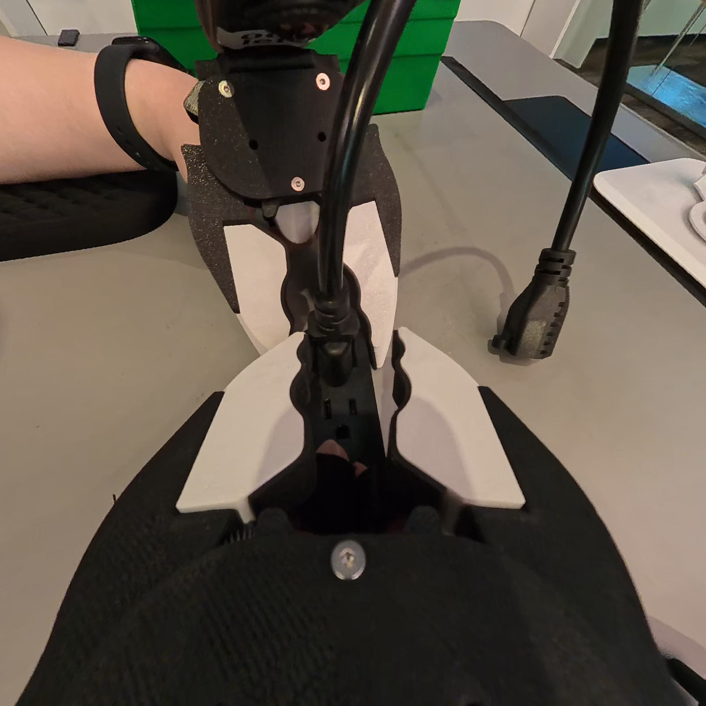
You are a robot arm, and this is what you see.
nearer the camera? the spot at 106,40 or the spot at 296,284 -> the spot at 296,284
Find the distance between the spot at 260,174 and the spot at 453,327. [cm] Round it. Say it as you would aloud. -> fifteen centimetres
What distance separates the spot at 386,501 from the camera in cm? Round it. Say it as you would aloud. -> thirteen centimetres
